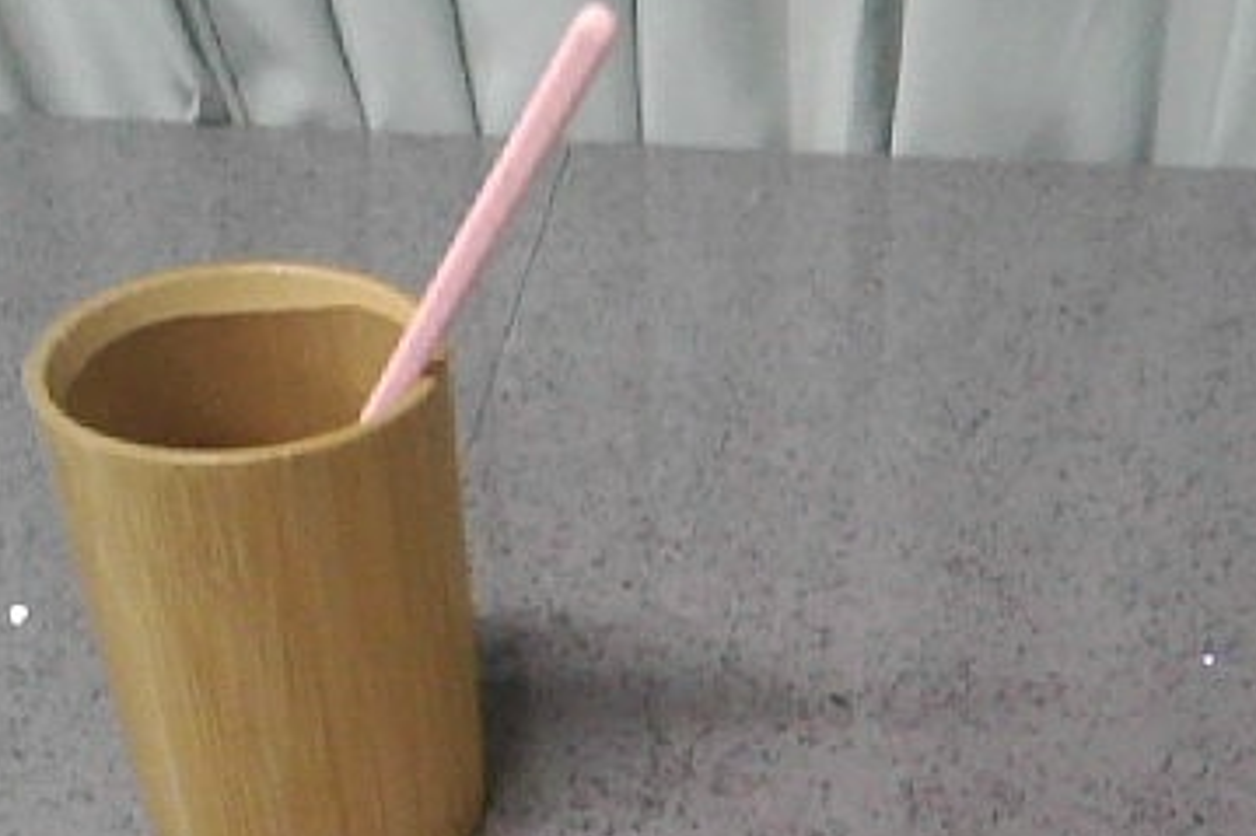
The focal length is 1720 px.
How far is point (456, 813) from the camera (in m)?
0.415
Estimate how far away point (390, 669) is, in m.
0.370
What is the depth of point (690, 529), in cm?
53.3
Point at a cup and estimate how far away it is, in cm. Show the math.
Pixel: (267, 547)
Endpoints: (100, 637), (464, 534)
Apparent size = sqrt((464 - 100)^2 + (637 - 534)^2) = 378 px
Actual size ≈ 7.8 cm
Depth = focal length * actual size / apparent size = 1720 * 7.8 / 378 = 35.5 cm
